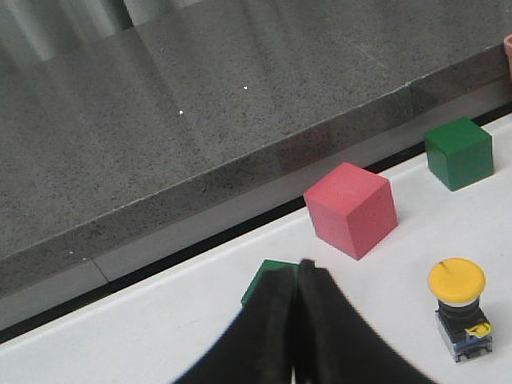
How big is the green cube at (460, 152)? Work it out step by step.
Physical size ~ 6.8 cm
Edges: (429, 166), (491, 139)
Size in the image = sqrt((491 - 429)**2 + (166 - 139)**2) = 68 px
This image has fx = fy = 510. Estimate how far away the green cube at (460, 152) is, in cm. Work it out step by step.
Distance = focal length * physical size / size in the image = 510 * 6.8 / 68 = 51.0 cm
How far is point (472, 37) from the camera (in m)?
0.579
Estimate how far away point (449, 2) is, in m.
0.681
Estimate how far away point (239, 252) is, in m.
0.547
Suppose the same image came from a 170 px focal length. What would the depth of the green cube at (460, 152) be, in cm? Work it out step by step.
Distance = focal length * physical size / size in the image = 170 * 6.8 / 68 = 17.0 cm
